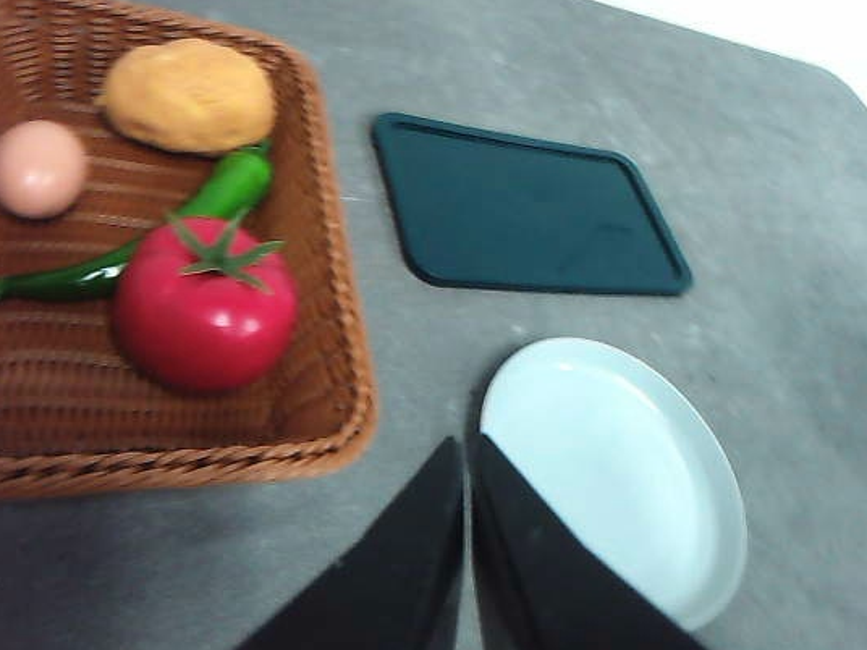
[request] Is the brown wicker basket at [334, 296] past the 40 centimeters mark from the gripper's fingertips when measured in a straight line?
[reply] No.
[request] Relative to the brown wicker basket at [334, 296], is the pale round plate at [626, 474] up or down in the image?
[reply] Down.
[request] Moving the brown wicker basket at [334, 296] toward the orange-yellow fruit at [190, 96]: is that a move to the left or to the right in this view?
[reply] Left.
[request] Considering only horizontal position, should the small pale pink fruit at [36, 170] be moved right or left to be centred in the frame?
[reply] Right.
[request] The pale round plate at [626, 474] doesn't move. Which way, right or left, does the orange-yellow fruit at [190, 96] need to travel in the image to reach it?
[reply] Right.
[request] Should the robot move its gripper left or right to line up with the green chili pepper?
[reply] Left.
